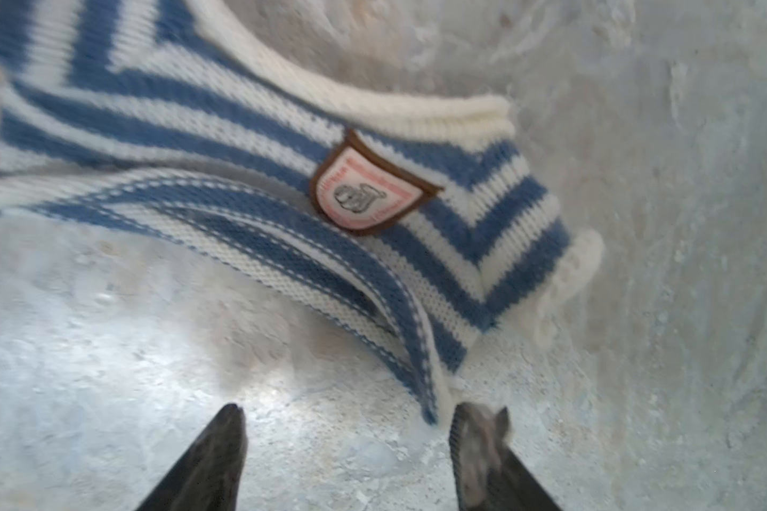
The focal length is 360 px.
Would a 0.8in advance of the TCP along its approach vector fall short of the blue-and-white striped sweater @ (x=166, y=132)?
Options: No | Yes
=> Yes
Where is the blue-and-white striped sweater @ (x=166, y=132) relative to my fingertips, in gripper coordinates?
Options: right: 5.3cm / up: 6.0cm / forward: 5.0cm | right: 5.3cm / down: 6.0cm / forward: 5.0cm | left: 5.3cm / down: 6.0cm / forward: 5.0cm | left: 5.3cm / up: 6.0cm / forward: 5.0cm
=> left: 5.3cm / up: 6.0cm / forward: 5.0cm
